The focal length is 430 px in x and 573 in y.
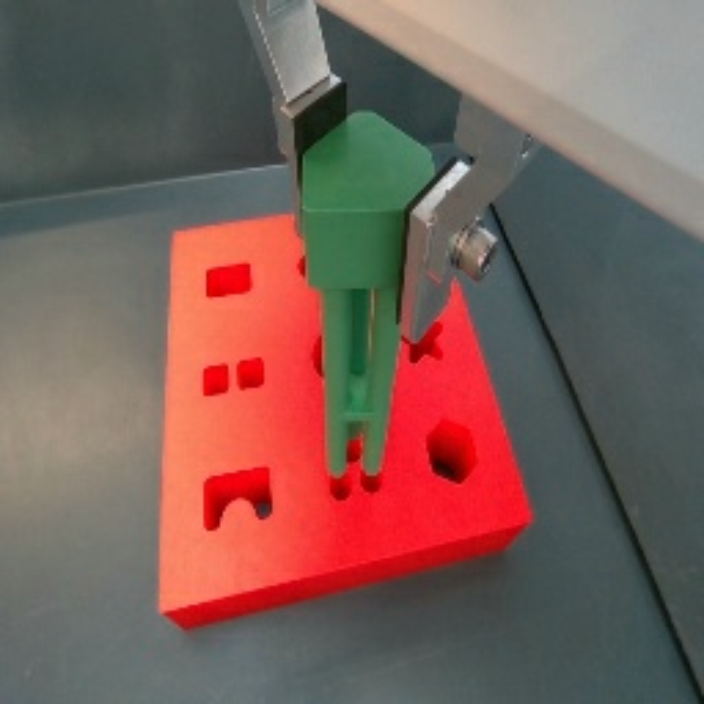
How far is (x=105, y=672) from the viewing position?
26.7 centimetres

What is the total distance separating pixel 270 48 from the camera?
121 millimetres

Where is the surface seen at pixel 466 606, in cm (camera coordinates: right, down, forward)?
(8.4, 13.1, 29.2)

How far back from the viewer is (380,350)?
0.584 ft

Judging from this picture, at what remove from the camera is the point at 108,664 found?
0.269m

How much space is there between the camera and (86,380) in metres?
0.354

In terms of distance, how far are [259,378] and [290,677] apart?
153 mm

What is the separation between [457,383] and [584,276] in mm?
154

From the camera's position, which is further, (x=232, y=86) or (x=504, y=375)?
(x=232, y=86)

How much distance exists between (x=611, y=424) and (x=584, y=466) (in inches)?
1.26

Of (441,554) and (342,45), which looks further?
(342,45)

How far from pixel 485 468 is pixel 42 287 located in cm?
40.3

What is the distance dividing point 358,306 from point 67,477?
266 millimetres

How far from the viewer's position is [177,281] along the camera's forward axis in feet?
1.108

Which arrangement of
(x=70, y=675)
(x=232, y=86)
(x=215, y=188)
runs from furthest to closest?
(x=215, y=188) → (x=232, y=86) → (x=70, y=675)

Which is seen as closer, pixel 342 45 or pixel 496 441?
pixel 496 441

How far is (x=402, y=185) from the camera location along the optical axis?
0.427 feet

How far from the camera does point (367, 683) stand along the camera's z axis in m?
0.270

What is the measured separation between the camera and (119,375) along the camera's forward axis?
0.358m

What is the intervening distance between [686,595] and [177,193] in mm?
505

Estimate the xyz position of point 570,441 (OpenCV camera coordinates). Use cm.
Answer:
(18.5, 5.5, 34.9)

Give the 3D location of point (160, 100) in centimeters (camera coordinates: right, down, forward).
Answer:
(-17.9, -18.4, 41.5)

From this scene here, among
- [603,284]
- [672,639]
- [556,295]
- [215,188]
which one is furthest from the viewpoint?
[215,188]
